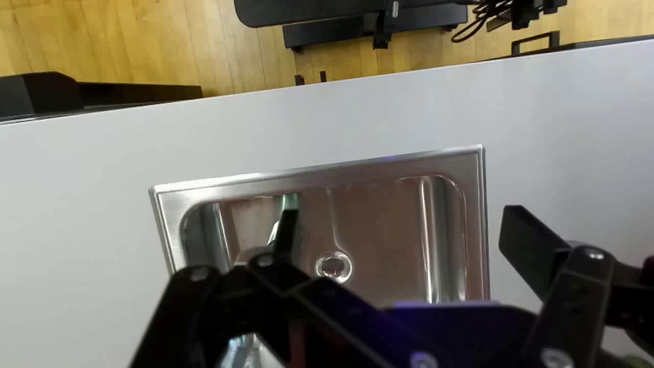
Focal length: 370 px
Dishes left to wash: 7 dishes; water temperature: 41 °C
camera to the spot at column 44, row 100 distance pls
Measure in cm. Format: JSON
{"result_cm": 53.0}
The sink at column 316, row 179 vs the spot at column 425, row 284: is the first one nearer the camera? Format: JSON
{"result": true}
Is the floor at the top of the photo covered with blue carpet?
No, the floor at the top of the photo is yellowish-brown wood.
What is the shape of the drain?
It is round.
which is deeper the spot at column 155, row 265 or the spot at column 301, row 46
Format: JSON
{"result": "spot at column 301, row 46"}
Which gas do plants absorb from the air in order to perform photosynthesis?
Plants absorb carbon dioxide from the air to perform photosynthesis.
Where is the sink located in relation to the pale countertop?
The sink is set into the pale countertop.
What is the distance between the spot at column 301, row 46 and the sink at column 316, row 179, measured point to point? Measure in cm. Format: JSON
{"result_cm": 98.2}
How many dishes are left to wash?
7 dishes
